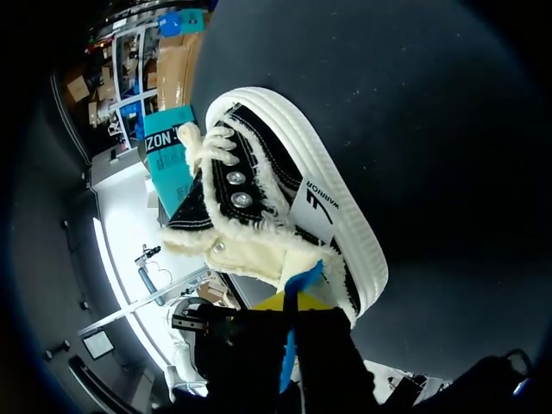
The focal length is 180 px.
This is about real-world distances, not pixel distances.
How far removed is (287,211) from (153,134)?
44.7 centimetres

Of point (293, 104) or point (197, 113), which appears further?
point (197, 113)

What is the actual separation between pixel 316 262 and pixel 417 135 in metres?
0.097

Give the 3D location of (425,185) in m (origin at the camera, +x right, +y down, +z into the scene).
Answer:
(0.083, -0.021, 0.084)

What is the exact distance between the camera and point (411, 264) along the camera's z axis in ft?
0.356

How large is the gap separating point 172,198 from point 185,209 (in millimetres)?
440

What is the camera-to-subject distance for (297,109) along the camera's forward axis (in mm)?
130

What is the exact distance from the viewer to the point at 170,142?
1.120ft

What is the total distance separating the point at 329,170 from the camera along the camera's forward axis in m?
0.123

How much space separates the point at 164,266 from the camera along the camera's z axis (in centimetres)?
228.1

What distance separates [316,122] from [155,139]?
0.412 meters

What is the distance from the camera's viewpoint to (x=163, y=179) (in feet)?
1.083

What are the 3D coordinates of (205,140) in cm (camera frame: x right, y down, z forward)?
(-6.3, -6.2, 12.0)

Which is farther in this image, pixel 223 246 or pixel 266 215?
pixel 223 246

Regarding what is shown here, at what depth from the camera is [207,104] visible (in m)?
0.293

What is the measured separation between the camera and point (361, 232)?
118 millimetres

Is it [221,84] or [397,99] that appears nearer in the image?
[397,99]

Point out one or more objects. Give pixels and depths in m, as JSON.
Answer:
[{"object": "teal box", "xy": [168, 155], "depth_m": 0.335}, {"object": "blue strip", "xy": [301, 283], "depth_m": 0.099}]
